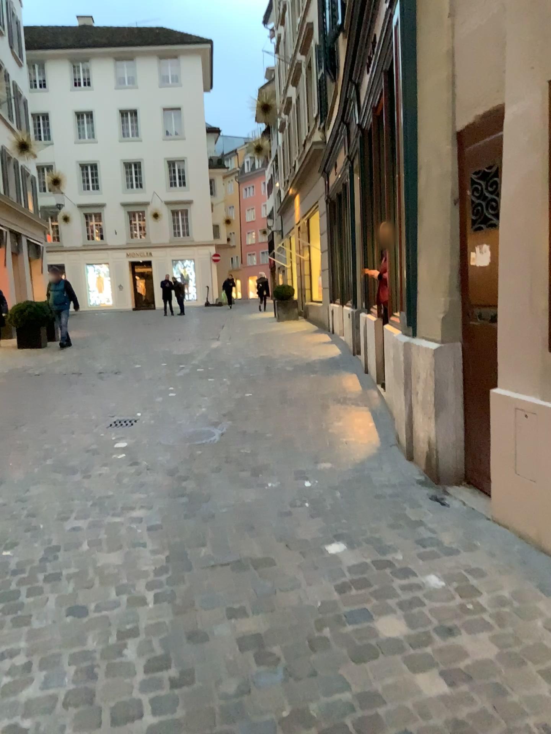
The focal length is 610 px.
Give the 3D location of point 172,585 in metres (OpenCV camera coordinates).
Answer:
(-0.43, 0.96, 2.59)

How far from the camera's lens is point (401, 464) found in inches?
158

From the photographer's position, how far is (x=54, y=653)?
2.15 metres

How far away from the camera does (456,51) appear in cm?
314

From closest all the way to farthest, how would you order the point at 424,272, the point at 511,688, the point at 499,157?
the point at 511,688 < the point at 499,157 < the point at 424,272

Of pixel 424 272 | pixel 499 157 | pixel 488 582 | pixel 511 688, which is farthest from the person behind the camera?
pixel 424 272

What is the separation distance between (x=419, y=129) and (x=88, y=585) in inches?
118

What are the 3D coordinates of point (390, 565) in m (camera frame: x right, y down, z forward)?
(0.49, 0.88, 2.60)

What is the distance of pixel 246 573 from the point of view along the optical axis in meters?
2.63

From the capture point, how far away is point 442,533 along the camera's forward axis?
9.40 feet

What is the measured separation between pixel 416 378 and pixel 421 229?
915mm

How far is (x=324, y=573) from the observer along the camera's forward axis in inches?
101

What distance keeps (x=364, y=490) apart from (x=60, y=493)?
194 centimetres

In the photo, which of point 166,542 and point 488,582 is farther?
point 166,542

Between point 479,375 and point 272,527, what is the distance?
4.35 ft

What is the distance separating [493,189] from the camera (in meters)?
3.03

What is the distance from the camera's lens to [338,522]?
312cm

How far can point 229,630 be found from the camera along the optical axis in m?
2.21

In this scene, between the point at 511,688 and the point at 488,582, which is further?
the point at 488,582

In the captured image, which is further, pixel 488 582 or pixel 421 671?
pixel 488 582

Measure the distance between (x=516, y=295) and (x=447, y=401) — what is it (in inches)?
38.5

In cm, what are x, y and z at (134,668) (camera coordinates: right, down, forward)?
(-46, 103, 203)

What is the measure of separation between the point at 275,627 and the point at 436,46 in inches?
120
